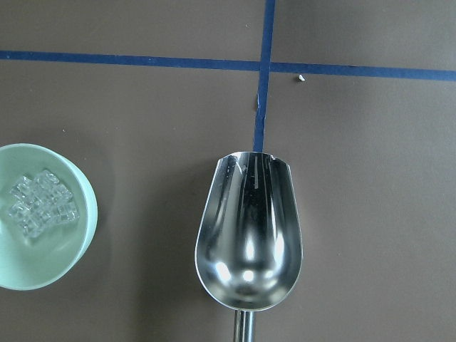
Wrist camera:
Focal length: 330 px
Operator: Work out whether the ice at (45, 206) or the metal scoop at (249, 245) is the more distant one.
Robot: The ice.
Operator: Tell me if the ice at (45, 206) would slide into a 200 mm opening without touching the sides.
Robot: Yes.
Operator: Depth to the bowl at (32, 263), please. A rough figure will do.
Robot: 344 mm.
